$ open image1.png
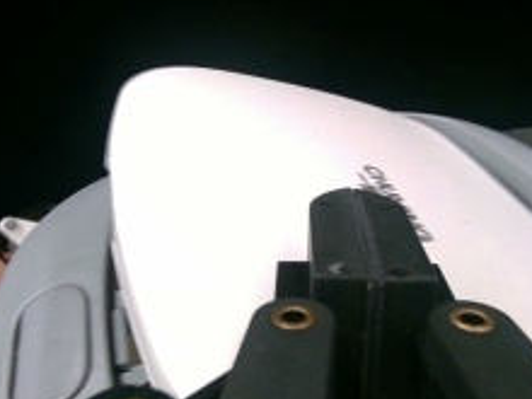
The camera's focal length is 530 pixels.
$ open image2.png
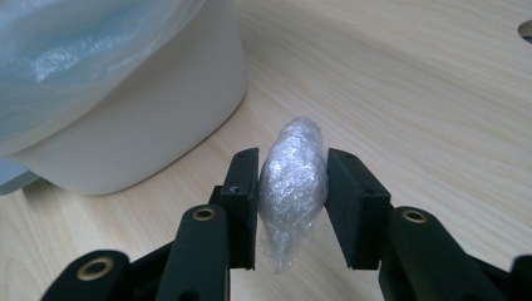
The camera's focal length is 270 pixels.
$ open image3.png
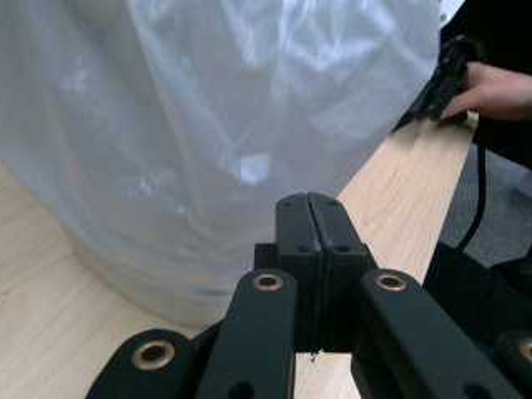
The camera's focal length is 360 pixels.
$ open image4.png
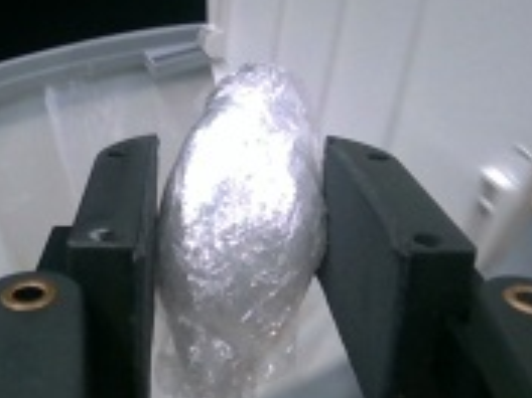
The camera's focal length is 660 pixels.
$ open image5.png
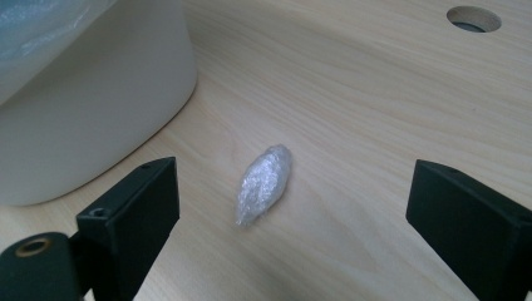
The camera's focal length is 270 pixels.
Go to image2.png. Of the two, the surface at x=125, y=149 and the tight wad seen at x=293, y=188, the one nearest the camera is the tight wad seen at x=293, y=188.
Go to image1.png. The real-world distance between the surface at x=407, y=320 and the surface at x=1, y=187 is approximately 1.24 m.
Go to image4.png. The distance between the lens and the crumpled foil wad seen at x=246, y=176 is 0.09 m.
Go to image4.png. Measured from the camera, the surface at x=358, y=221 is 0.09 m away.
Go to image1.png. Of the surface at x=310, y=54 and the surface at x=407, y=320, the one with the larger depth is the surface at x=310, y=54.
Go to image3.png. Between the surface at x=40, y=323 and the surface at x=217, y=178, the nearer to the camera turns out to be the surface at x=217, y=178.
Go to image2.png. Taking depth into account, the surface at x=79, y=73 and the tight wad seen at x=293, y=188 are 0.10 m apart.
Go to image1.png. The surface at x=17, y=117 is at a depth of 1.08 m.
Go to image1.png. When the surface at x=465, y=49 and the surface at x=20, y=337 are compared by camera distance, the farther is the surface at x=465, y=49.
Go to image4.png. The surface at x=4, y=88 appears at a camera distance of 0.24 m.
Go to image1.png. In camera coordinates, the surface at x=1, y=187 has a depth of 1.17 m.
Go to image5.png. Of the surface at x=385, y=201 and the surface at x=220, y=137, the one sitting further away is the surface at x=220, y=137.
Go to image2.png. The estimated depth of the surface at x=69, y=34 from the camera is 0.10 m.
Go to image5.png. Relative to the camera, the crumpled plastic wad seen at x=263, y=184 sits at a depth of 0.16 m.
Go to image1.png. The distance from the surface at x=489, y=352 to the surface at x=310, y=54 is 1.16 m.
